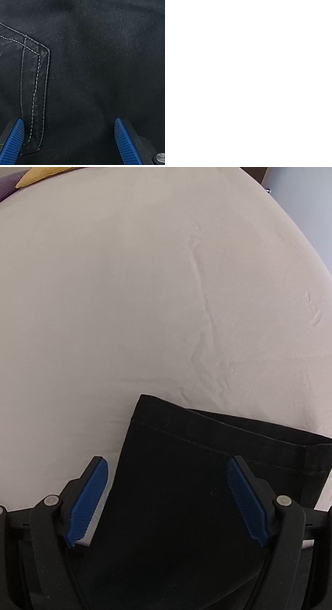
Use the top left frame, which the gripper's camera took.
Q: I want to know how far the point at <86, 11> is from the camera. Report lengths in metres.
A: 0.135
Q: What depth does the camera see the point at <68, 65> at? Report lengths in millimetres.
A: 132
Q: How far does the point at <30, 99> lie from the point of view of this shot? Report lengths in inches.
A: 5.1
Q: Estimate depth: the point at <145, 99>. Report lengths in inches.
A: 5.0
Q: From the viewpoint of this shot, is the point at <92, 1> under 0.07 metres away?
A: No.
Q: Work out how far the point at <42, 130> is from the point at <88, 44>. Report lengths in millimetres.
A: 70
